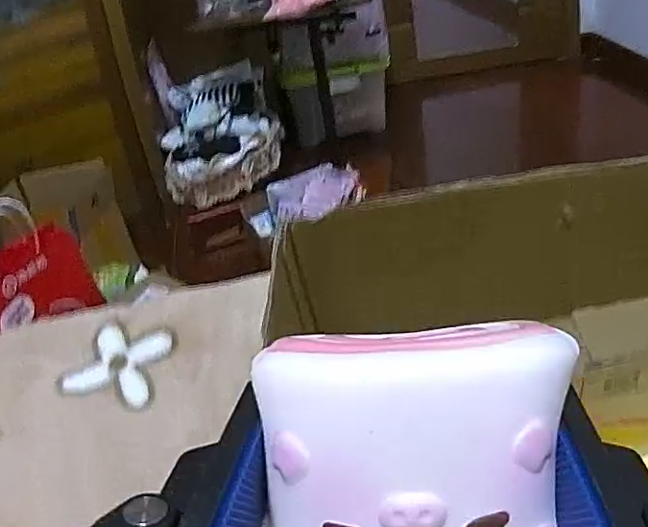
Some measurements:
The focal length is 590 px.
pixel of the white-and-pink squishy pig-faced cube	(414, 472)
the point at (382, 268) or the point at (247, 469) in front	The point at (247, 469).
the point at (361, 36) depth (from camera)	147.3 centimetres.
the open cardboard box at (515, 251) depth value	34.4 centimetres.
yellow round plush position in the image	Can't see any yellow round plush.
